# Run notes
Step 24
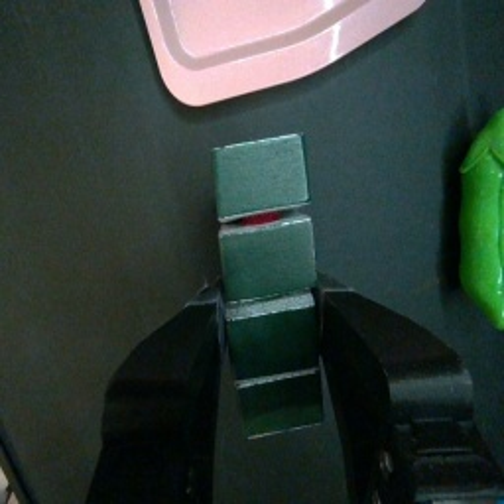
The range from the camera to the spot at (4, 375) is 17.6 centimetres.
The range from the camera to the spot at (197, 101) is 16.2 centimetres.
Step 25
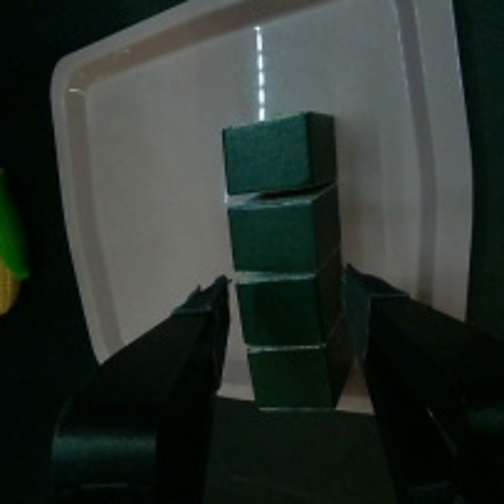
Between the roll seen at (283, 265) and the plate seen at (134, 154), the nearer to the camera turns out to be the roll.
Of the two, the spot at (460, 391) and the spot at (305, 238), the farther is the spot at (305, 238).
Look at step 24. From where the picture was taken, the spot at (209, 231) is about 17.7 centimetres away.
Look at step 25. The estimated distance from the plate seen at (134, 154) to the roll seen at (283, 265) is 12.1 centimetres.
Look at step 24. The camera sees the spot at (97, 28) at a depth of 15.8 centimetres.
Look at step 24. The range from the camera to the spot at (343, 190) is 18.2 centimetres.
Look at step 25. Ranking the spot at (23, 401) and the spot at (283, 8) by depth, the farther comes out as the spot at (23, 401).
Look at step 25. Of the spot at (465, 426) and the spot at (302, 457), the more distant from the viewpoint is the spot at (302, 457).
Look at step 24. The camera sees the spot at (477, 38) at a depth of 17.7 centimetres.
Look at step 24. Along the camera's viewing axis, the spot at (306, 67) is 16.4 centimetres out.
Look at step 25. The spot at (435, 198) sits 15.4 centimetres from the camera.
